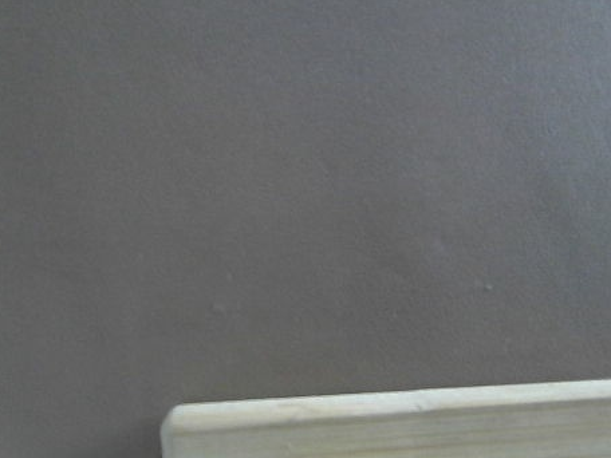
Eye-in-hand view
(1) The surface at (142, 455) is how far from the camera?
A) 29.7 cm
B) 16.8 cm
Solution: B
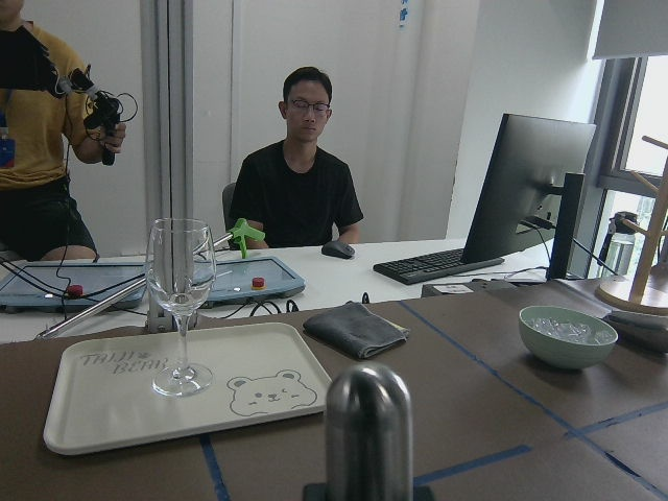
(2) The surface at (509, 152) is how far from the camera?
A) 98.5 cm
B) 61.6 cm
Solution: A
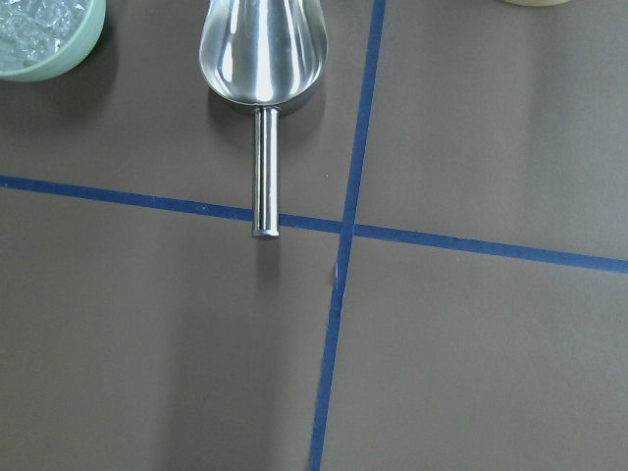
(3) The surface at (388, 74) is how far from the camera?
A) 22.3 cm
B) 37.4 cm
C) 62.5 cm
Solution: B
